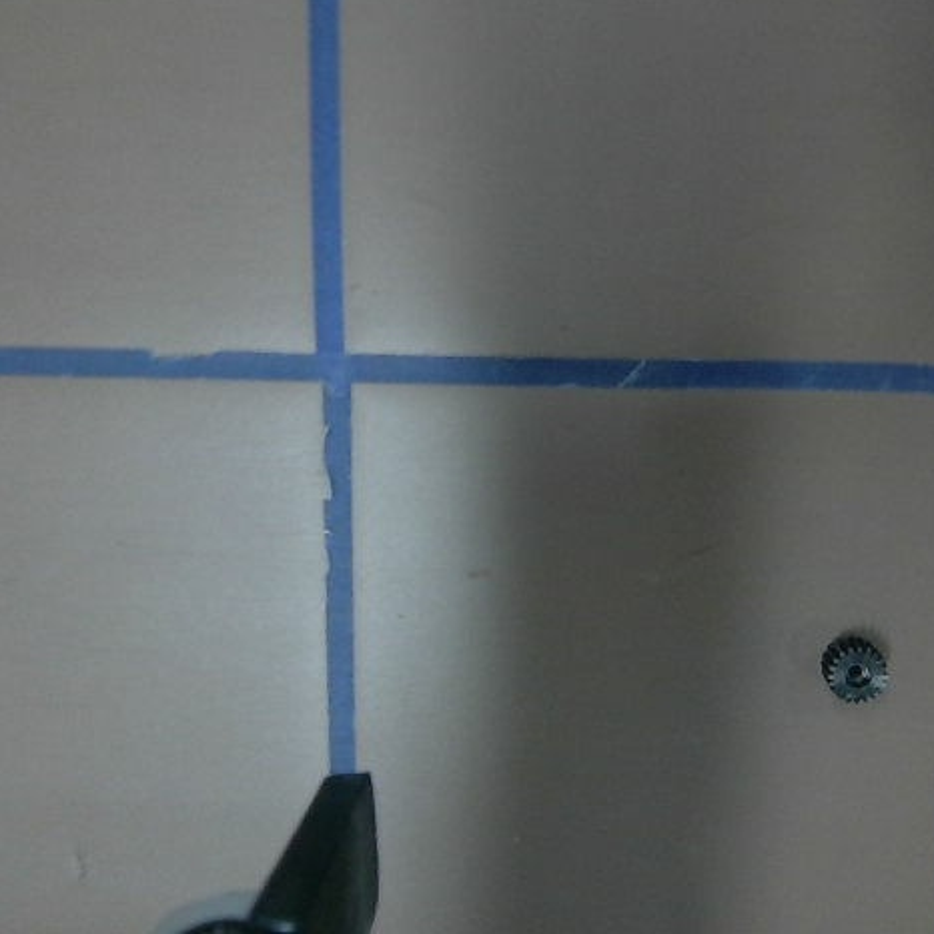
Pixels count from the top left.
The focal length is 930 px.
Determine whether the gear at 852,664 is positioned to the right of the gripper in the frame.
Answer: Yes
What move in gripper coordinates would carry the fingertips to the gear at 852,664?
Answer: Right by 3.3 inches, down by 1.5 inches and forward by 6.8 inches
